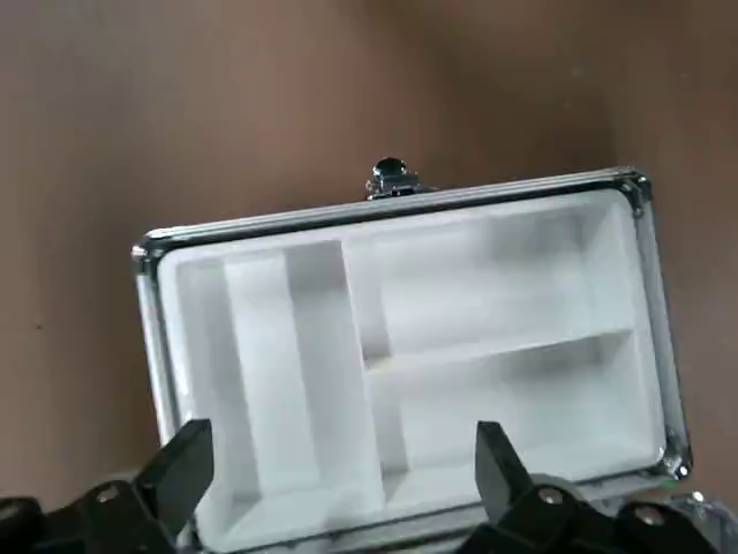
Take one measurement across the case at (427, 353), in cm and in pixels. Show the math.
Real size ≈ 25.0 cm
Edges: (153, 395), (666, 318)
Apparent size = √((666 − 153)² + (395 − 318)²) = 519 px
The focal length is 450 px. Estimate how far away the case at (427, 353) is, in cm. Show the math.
Distance from the camera = focal length × real size ÷ apparent size = 450 × 25.0 ÷ 519 = 21.7 cm
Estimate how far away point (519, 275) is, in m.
0.252
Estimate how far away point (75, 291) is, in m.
0.308
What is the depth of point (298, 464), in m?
0.239
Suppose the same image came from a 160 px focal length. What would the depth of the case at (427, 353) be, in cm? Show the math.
Distance from the camera = focal length × real size ÷ apparent size = 160 × 25.0 ÷ 519 = 7.7 cm
